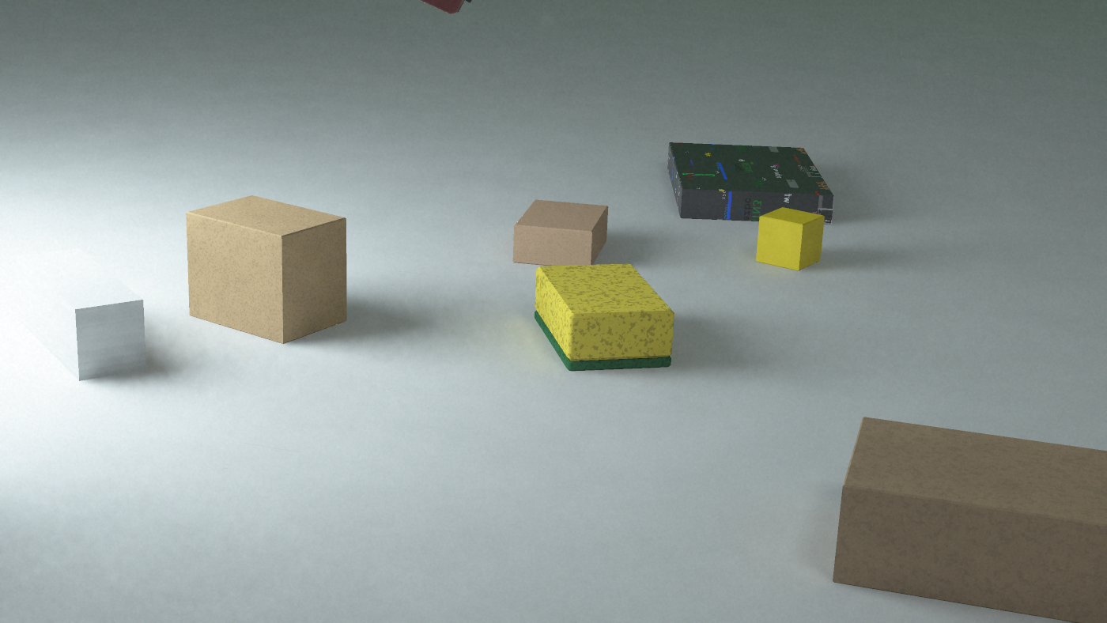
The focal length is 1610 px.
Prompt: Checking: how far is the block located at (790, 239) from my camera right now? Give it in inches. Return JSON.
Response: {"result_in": 45.5}

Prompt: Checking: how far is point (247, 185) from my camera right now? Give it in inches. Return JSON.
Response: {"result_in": 52.4}

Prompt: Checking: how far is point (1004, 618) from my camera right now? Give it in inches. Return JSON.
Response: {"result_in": 27.0}

